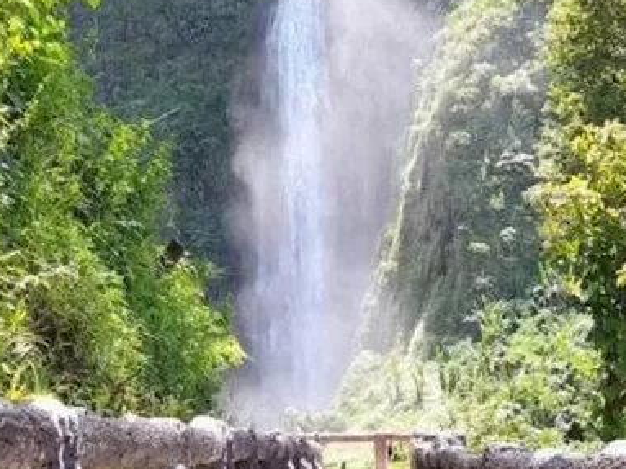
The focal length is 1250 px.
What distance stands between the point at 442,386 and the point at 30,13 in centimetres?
2009

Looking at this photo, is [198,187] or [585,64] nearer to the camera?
[585,64]

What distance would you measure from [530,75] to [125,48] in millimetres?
19702

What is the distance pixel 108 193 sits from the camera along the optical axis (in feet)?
23.7

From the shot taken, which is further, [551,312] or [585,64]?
[551,312]

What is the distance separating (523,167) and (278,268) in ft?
37.8

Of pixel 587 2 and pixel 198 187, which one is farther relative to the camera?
pixel 198 187

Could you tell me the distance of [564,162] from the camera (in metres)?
16.0

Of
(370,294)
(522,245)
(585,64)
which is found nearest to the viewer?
(585,64)

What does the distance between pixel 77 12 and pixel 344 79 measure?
888 centimetres

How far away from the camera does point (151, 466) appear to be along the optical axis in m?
3.42

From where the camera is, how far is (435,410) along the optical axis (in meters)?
24.9

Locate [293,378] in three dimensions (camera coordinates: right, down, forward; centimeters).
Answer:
(-58, 427, 3762)

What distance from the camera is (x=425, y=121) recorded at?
35739mm

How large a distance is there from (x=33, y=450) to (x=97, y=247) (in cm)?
482

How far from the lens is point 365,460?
25.3 m

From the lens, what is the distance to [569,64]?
18.1 m

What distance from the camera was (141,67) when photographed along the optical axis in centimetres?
4531

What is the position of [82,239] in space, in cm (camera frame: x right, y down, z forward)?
(-103, 2, 567)

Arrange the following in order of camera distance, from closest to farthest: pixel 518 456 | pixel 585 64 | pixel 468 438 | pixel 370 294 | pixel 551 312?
pixel 518 456
pixel 468 438
pixel 585 64
pixel 551 312
pixel 370 294

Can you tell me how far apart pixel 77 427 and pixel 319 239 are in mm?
36280

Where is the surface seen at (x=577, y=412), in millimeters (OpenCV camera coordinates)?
(1436, 965, 6809)

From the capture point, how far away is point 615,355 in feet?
18.1
